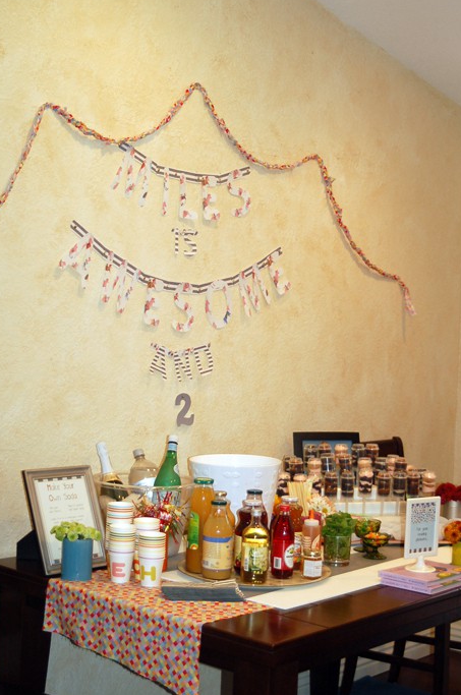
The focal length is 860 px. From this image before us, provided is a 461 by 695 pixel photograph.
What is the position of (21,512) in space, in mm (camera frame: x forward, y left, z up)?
(2284, 558, -441)

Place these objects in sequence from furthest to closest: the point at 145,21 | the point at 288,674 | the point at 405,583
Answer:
the point at 145,21 → the point at 405,583 → the point at 288,674

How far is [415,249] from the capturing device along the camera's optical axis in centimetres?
397

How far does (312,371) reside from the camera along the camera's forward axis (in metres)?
3.32

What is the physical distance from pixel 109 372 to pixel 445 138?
244 cm

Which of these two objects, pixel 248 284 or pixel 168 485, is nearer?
pixel 168 485

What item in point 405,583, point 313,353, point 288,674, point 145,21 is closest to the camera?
point 288,674

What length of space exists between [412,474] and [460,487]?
0.35 metres

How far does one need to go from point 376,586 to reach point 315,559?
6.8 inches

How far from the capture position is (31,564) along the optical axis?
2.13 meters

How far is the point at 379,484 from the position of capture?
9.23ft

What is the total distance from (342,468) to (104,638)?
1178 millimetres

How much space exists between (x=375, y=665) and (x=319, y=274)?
68.1 inches

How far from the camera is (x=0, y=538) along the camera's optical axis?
7.33 feet

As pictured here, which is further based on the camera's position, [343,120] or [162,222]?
[343,120]

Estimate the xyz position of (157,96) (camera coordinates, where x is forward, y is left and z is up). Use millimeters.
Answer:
(2640, 225, 770)

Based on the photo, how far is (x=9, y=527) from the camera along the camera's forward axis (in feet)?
7.39

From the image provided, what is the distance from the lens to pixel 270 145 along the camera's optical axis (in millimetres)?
3091

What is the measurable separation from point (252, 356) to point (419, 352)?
1284mm

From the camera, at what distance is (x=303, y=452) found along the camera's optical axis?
10.1 ft

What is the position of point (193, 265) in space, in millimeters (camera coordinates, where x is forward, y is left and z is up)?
(2775, 118, 266)

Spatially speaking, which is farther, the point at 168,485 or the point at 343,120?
the point at 343,120

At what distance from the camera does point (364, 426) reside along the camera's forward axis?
3610 millimetres
